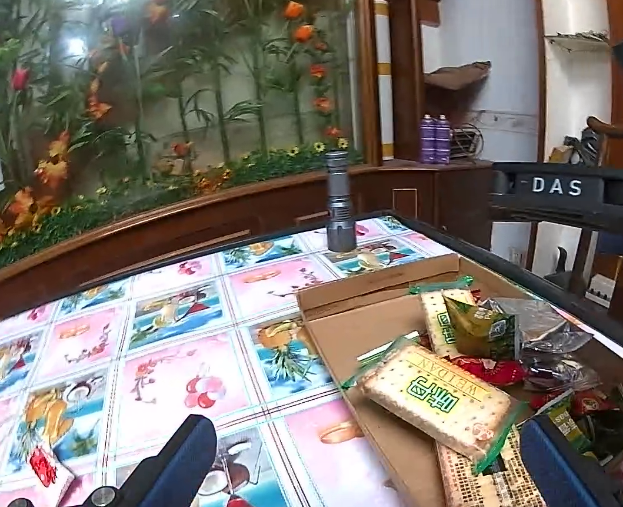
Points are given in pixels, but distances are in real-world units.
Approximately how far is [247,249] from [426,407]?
45.8 cm

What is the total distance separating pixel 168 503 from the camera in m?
0.070

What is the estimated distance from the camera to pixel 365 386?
8.66 inches

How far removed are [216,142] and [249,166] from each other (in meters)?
0.163

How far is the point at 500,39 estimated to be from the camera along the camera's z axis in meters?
1.340

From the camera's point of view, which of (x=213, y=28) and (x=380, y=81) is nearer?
(x=213, y=28)

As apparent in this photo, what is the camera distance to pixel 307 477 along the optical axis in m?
0.204

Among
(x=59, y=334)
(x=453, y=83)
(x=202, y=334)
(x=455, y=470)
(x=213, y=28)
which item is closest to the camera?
(x=455, y=470)

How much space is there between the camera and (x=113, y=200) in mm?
1190

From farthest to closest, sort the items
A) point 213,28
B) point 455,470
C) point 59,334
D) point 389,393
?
point 213,28
point 59,334
point 389,393
point 455,470

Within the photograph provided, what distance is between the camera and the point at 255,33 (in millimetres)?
1227

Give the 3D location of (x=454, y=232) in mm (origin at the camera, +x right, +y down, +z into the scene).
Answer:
(653, -108, 1581)

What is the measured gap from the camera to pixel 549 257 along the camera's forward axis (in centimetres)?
127.2

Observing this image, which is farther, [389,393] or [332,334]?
[332,334]

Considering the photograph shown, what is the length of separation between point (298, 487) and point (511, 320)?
185 mm

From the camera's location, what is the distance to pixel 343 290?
0.385 meters

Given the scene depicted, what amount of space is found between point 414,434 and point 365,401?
0.051 meters

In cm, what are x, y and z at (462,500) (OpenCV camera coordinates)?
(7.8, 13.1, 14.8)

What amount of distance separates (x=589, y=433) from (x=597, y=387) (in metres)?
0.096

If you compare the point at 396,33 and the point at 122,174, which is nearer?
the point at 122,174

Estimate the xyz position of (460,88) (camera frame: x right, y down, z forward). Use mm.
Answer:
(621, -764, 1401)

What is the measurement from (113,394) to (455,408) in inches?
12.37

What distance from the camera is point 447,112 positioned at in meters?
1.581
